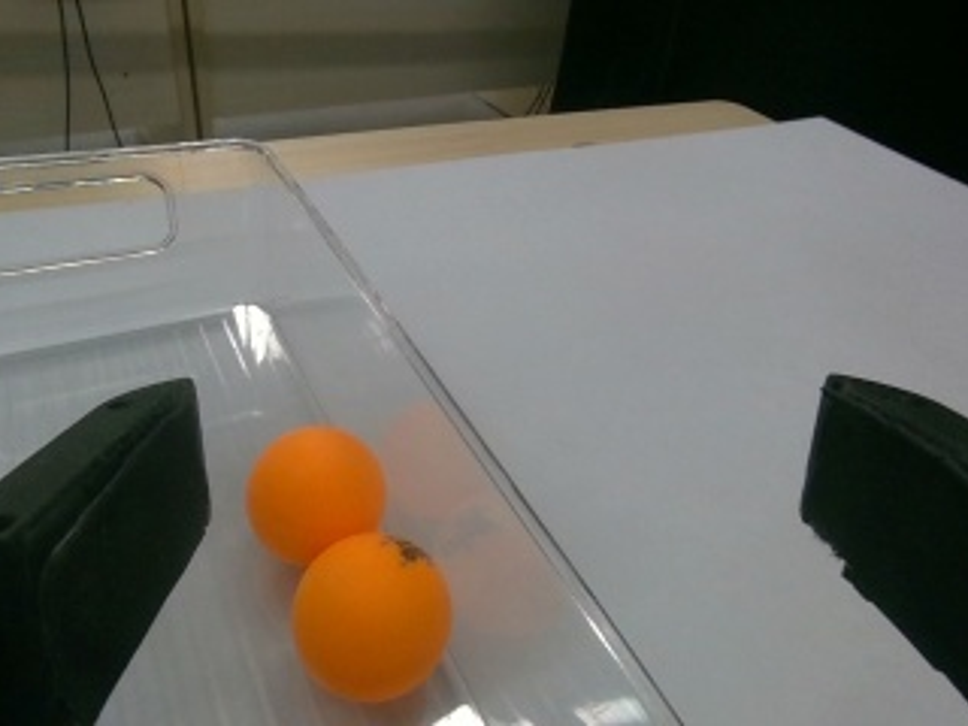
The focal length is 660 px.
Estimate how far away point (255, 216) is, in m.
0.267
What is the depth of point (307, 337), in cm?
27.1
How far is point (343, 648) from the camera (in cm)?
15.2
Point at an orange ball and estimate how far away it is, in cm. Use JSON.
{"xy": [316, 485], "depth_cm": 18.1}
